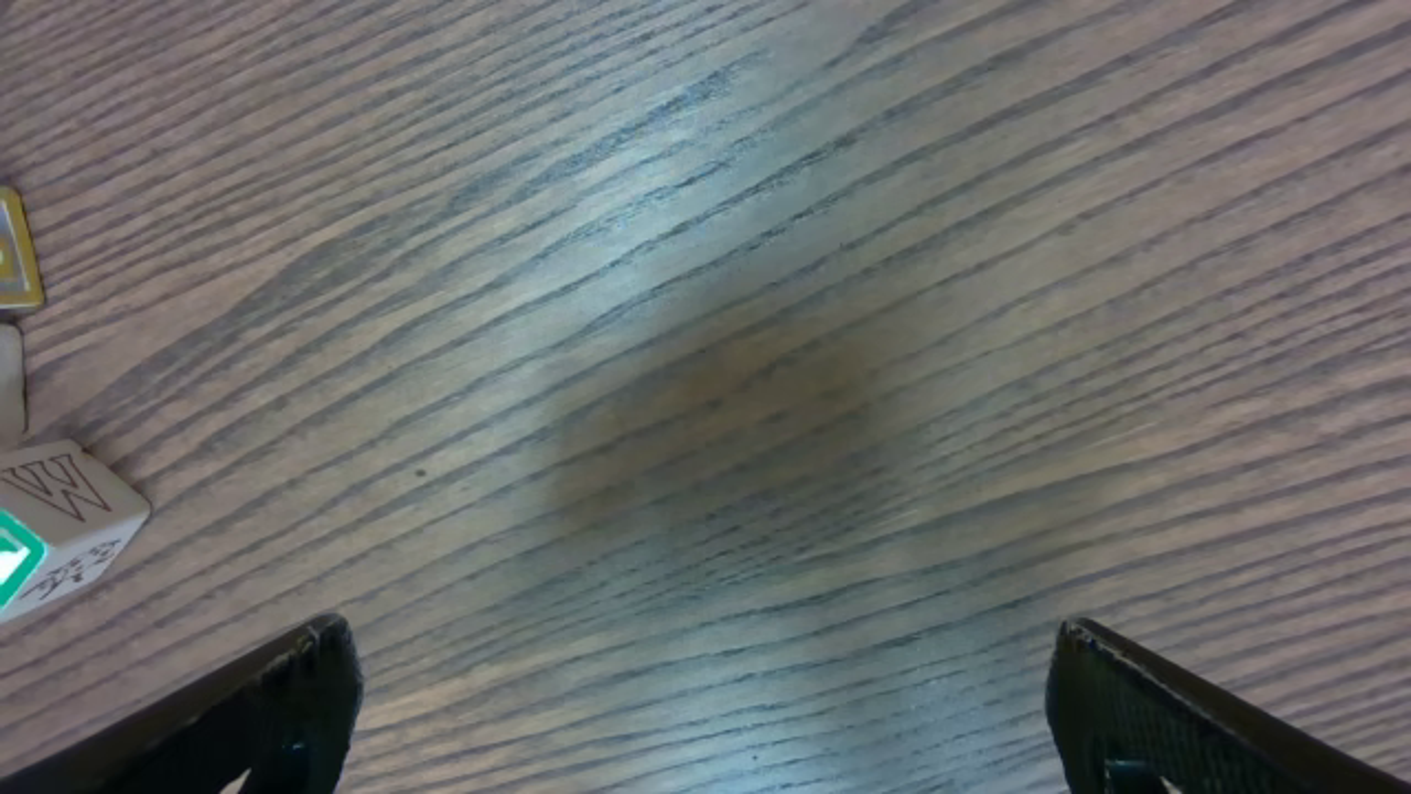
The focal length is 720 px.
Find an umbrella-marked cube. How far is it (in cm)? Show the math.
Pixel: (76, 514)
Edges: (74, 444), (74, 589)
Size in pixels = 589 - 444 = 145 px
Physical size ~ 3.8 cm
Distance from the camera = focal length * physical size / size in pixels = 720 * 3.8 / 145 = 18.9 cm
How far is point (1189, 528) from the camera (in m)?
0.18
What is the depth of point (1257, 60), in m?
0.17
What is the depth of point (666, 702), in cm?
19.7
